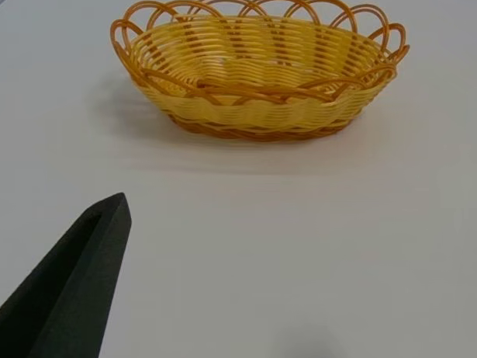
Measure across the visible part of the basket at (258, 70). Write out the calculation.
Actual span ~ 16.2 cm
Opposite edges: (124, 67), (397, 67)
Span in pixels = 397 - 124 = 273 px
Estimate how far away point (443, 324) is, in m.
0.218
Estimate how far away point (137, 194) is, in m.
0.281
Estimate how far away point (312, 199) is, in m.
0.280
